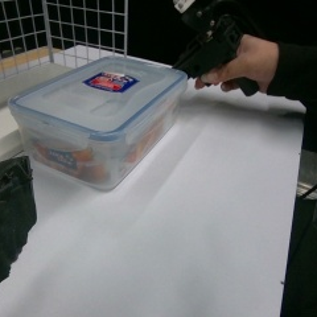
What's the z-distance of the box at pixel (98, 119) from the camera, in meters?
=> 0.256 m or so.
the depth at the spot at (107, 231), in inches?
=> It's roughly 9.3 in from the lens.
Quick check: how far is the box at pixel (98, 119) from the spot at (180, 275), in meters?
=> It's about 0.147 m.
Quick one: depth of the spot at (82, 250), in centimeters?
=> 21.9 cm from the camera.
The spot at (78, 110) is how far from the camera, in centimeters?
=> About 26.7 cm.
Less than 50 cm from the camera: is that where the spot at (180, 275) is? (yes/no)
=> Yes
